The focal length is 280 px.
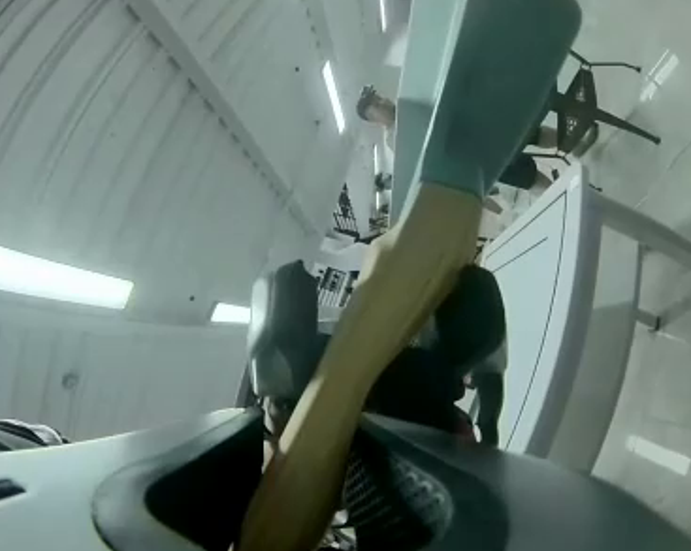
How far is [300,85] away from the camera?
3314 mm

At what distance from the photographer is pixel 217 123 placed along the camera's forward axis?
228.3cm

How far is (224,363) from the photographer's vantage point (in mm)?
3734

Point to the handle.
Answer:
(368, 341)

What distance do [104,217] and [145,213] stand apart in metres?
0.36

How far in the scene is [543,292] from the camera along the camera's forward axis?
490mm

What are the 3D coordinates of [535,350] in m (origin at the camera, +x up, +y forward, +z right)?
(-0.125, 0.437, 0.324)

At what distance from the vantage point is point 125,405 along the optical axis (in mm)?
2096

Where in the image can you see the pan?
(479, 40)

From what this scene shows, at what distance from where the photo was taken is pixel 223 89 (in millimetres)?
1948

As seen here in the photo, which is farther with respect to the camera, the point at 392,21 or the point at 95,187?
the point at 392,21

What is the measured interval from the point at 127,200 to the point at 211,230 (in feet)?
3.45

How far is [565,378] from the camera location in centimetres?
35.8

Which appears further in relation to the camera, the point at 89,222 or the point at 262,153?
the point at 262,153

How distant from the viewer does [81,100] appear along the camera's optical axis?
1104 millimetres

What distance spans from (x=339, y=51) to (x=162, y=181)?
11.250ft

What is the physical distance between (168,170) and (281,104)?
1.80 metres

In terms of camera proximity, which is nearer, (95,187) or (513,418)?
(513,418)

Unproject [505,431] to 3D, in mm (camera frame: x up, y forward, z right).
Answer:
(-257, 417, 273)
